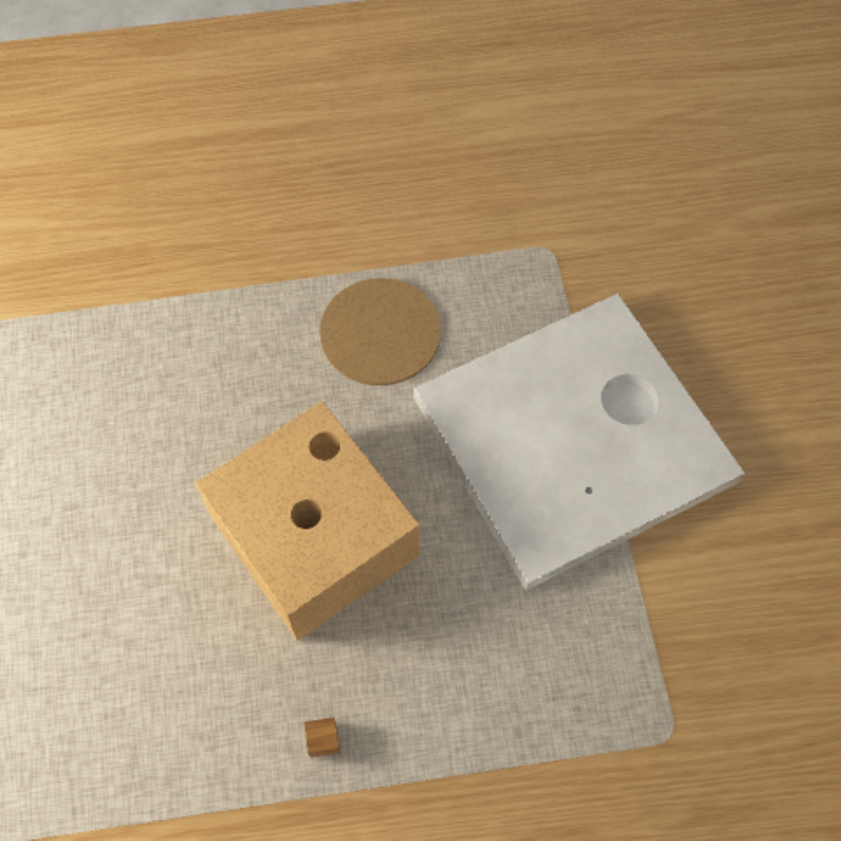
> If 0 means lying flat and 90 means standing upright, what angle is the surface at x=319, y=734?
0°
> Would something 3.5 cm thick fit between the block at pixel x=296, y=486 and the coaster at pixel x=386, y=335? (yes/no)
yes
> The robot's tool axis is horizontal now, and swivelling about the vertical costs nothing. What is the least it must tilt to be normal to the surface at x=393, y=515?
90°
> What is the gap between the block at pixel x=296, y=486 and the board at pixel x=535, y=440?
5.4 cm
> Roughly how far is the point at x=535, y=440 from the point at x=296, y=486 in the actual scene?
17.9 cm
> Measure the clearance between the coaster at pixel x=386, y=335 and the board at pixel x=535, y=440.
1.7 cm
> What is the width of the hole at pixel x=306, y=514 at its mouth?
2.1 cm
